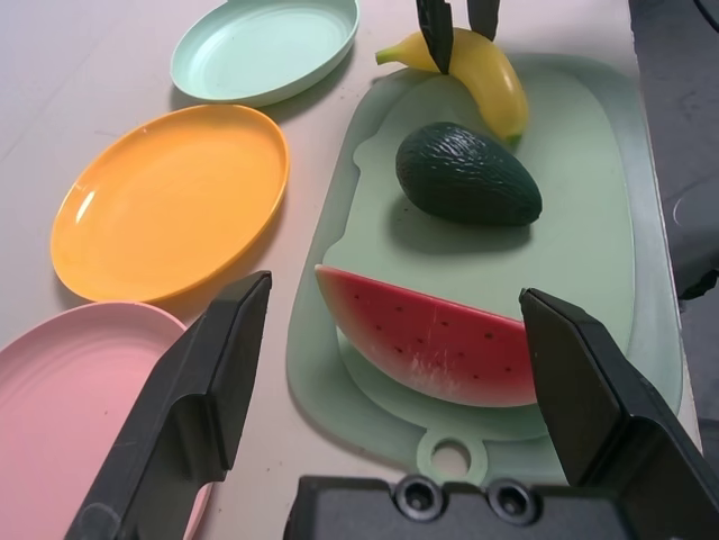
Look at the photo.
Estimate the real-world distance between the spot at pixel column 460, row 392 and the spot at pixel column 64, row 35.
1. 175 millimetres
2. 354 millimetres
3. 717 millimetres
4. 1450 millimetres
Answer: 3.
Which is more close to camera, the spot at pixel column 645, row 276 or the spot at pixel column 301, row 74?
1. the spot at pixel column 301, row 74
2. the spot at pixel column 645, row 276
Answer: 2.
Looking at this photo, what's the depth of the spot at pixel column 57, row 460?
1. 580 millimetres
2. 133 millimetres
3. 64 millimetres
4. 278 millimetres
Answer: 4.
